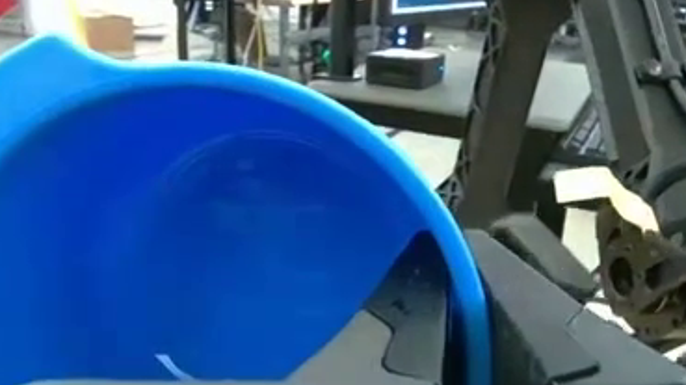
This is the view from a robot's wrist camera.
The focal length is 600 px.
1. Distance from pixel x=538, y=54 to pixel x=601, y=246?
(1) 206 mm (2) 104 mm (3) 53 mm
(1)
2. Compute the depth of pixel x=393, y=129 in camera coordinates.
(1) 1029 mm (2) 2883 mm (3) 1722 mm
(1)
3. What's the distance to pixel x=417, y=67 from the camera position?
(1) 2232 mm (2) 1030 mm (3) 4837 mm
(2)
